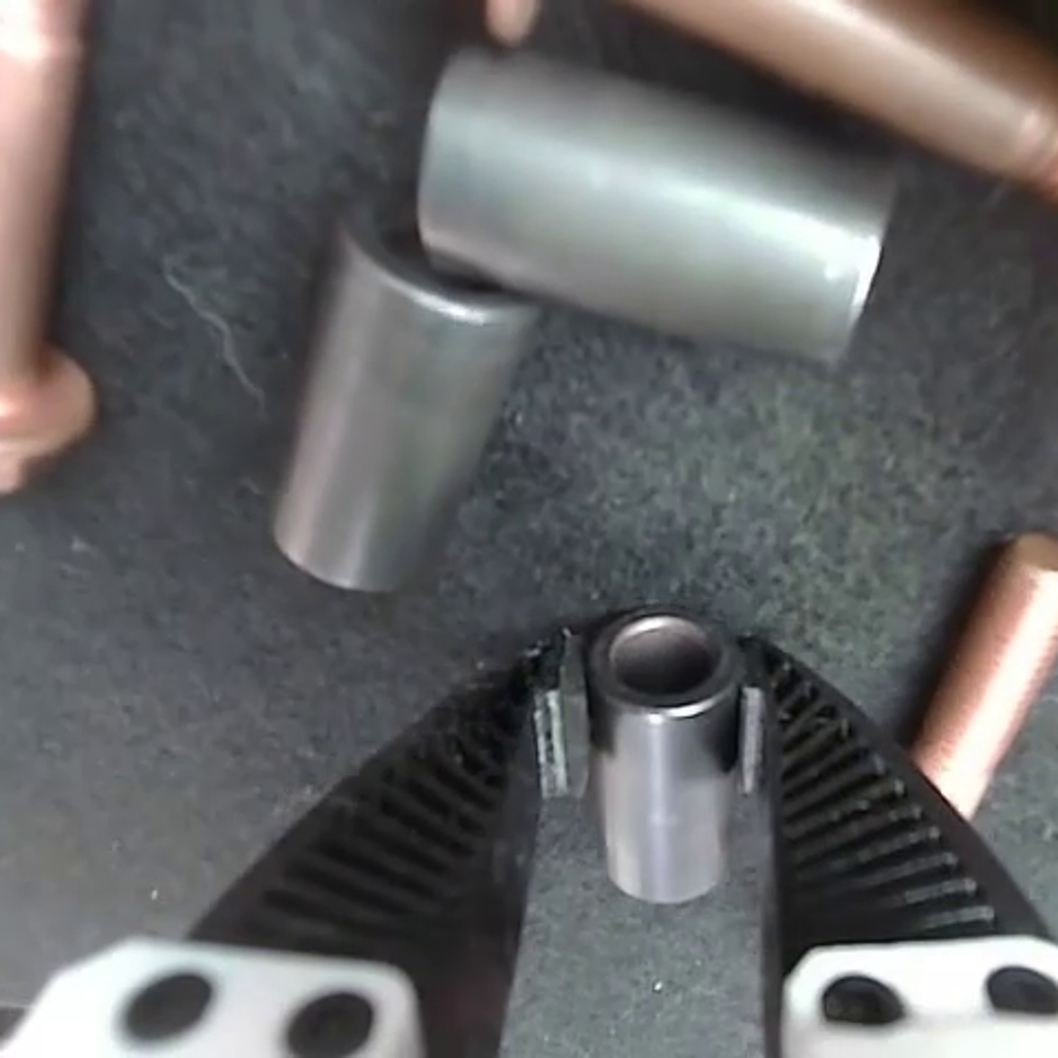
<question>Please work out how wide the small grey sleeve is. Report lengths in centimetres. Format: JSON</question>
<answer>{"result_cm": 1.7}</answer>
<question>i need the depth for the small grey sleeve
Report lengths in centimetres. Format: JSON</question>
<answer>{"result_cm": 11.8}</answer>
